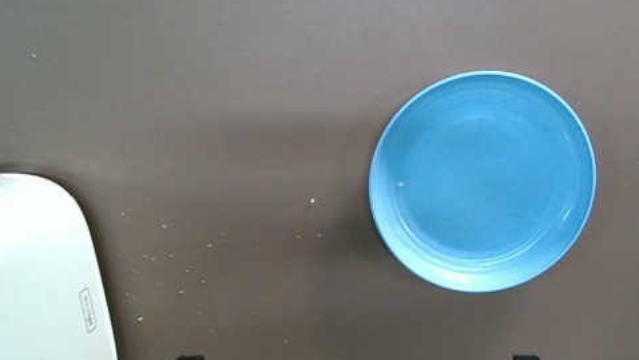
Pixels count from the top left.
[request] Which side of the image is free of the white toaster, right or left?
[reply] right
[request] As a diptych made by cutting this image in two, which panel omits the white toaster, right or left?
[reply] right
